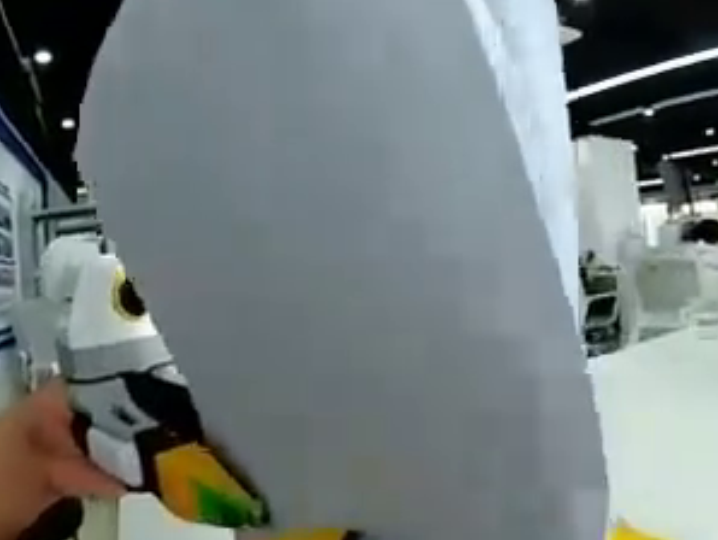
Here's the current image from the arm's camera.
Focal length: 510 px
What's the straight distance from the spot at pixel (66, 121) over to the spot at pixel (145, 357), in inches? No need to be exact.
210 inches

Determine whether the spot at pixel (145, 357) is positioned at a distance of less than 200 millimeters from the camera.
no

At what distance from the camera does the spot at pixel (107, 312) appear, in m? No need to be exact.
0.24 meters

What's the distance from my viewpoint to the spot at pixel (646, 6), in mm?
2922 millimeters

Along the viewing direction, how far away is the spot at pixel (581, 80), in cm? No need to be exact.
426 centimeters

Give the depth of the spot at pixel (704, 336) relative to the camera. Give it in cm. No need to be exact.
87 centimeters

